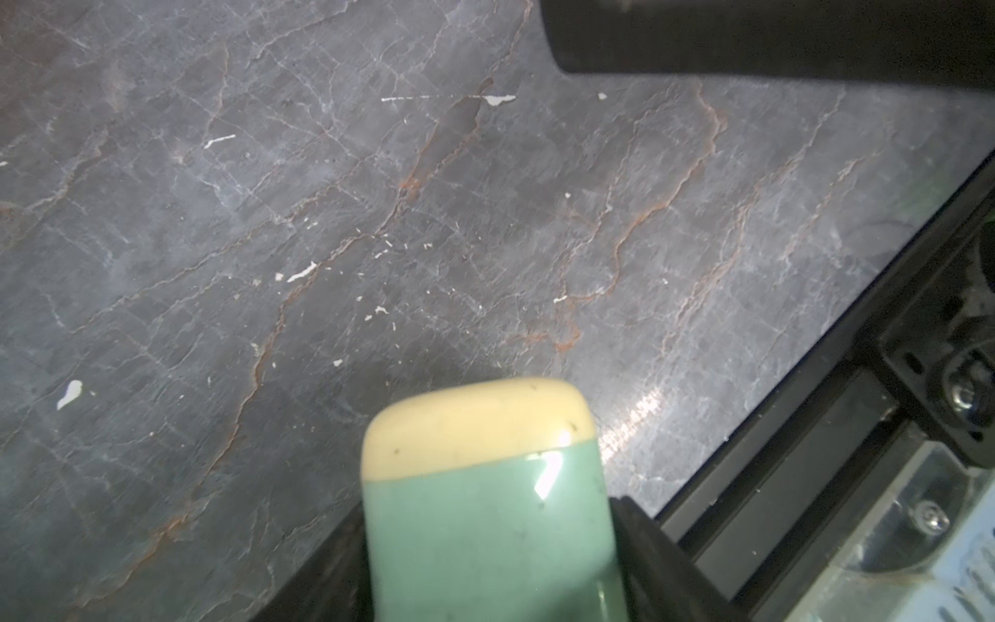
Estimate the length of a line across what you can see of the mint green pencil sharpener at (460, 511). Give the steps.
True size: about 5.1 cm
Opposite edges: (365, 521), (606, 496)
Size in pixels = sqrt((606 - 365)^2 + (521 - 496)^2) = 242 px
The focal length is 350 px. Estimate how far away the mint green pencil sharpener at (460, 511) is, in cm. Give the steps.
Distance = focal length * true size / size in pixels = 350 * 5.1 / 242 = 7.4 cm
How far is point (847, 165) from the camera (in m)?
0.189
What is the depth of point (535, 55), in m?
0.185
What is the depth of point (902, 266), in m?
0.179
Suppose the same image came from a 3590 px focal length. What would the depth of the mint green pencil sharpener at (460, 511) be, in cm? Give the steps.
Distance = focal length * true size / size in pixels = 3590 * 5.1 / 242 = 75.7 cm
